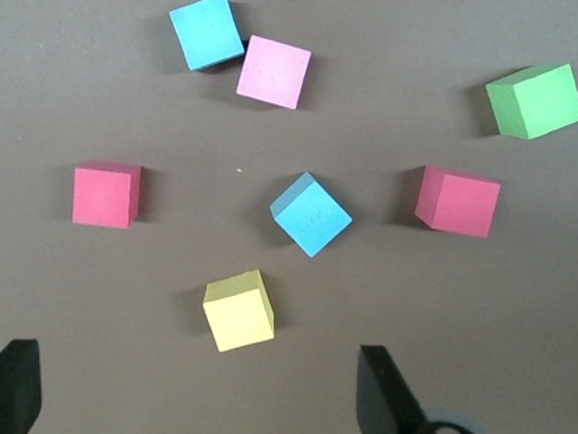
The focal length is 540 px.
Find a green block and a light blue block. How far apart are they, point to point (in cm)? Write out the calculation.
Green block: at (534, 101), depth: about 54.4 cm
Light blue block: at (305, 211), depth: about 56.3 cm
Offset in the image plane: about 25.6 cm
Depth offset = 56.3 - 54.4 = 1.9 cm
Straight-line distance = sqrt(offset in the image plane^2 + depth offset^2) = sqrt(25.6^2 + 1.9^2) = 25.7 cm
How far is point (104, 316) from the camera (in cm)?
64.8
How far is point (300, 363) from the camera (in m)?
0.656
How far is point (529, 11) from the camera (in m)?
0.589
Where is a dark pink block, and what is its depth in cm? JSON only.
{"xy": [106, 187], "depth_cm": 56.2}
